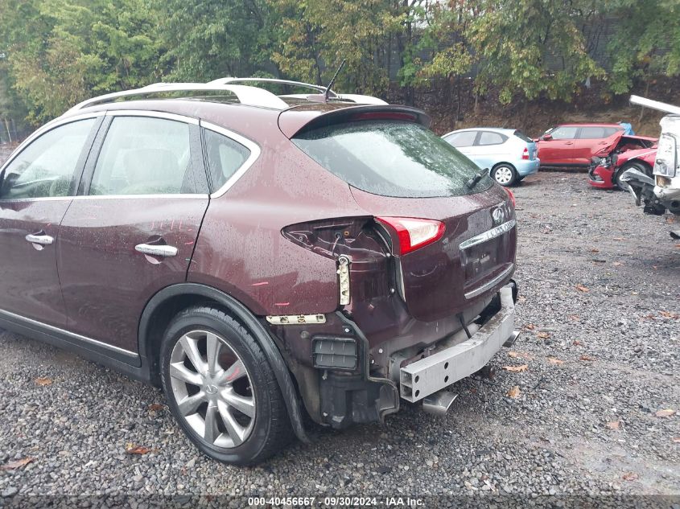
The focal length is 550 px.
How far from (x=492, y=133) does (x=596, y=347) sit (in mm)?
11315

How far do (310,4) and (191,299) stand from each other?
2166 cm

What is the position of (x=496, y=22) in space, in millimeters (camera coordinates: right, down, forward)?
(5491, -8151, 19219)

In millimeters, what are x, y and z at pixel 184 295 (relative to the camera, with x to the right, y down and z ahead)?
(-789, 209, 2777)

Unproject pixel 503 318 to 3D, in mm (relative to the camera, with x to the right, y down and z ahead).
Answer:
(944, 372, 3158)

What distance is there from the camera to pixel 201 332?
8.93 ft

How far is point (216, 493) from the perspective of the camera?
2623 millimetres

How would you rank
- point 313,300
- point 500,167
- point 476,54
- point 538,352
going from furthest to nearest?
1. point 476,54
2. point 500,167
3. point 538,352
4. point 313,300

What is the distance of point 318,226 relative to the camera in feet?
7.95

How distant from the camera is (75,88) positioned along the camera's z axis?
104 ft

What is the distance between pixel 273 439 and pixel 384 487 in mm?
586

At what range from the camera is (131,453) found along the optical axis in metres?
2.94

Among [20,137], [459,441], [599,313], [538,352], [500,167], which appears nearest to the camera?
[459,441]

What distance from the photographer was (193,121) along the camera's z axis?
293 cm

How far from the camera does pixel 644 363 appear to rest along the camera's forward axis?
12.7ft

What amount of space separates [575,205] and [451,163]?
8679 mm

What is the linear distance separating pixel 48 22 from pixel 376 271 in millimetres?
40324

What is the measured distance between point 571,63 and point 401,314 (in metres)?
21.0

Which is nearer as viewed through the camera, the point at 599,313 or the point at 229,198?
the point at 229,198

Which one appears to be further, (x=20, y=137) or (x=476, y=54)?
(x=20, y=137)

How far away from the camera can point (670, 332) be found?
4395 mm

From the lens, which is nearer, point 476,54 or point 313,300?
point 313,300

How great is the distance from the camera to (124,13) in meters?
30.7
